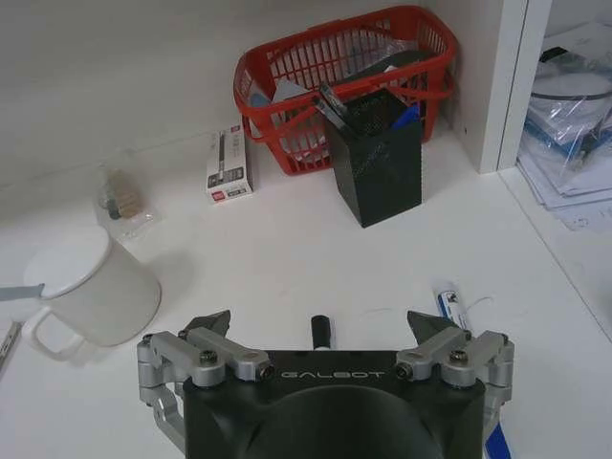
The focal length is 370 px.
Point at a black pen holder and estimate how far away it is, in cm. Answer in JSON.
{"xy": [376, 162], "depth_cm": 35.0}
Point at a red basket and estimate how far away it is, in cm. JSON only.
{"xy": [335, 68], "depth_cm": 53.7}
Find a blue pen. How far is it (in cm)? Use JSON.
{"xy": [449, 304], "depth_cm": 30.8}
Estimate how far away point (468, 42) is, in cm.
37.0
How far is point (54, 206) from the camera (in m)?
0.592
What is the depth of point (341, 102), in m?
0.365
